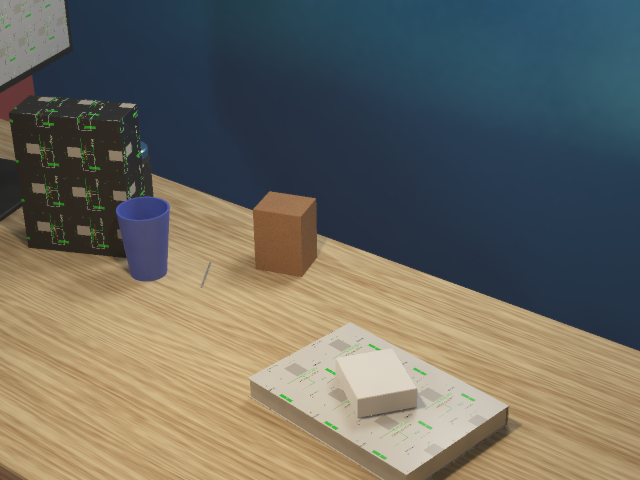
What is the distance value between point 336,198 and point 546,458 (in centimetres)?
94.7

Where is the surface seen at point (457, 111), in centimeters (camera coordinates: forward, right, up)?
(195.1, 21.8, 20.4)

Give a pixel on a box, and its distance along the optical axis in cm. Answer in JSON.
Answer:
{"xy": [376, 382], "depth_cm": 136.7}

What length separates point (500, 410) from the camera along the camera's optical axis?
1361 mm

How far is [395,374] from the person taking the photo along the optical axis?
54.33 inches

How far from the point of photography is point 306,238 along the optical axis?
1.670m

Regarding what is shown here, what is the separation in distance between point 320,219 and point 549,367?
0.833m

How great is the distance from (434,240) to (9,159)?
72.3 cm

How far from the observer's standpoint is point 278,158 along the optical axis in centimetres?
225.1

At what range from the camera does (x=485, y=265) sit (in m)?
2.037

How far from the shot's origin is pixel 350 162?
2.141m

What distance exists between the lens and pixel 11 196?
6.205 feet

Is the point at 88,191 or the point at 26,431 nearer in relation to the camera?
the point at 26,431

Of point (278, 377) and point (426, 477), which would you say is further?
point (278, 377)

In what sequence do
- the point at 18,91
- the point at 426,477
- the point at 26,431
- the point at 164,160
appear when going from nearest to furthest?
the point at 426,477 < the point at 26,431 < the point at 164,160 < the point at 18,91

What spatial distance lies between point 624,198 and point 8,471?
97.8 centimetres

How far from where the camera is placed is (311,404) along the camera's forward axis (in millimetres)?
1376

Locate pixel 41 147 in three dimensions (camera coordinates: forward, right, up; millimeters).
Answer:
(1680, -380, 126)
